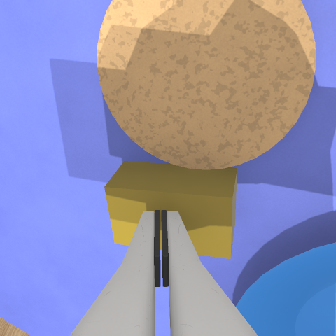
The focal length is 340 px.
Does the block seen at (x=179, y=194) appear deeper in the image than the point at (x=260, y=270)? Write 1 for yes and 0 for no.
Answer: 0
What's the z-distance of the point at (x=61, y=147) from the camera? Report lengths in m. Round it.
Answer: 0.19 m
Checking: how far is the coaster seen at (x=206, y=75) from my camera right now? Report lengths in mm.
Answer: 143 mm
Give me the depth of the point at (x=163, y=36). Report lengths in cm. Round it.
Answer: 14 cm
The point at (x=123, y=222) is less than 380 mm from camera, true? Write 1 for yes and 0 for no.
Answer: 1
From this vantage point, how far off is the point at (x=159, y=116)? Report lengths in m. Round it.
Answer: 0.16 m
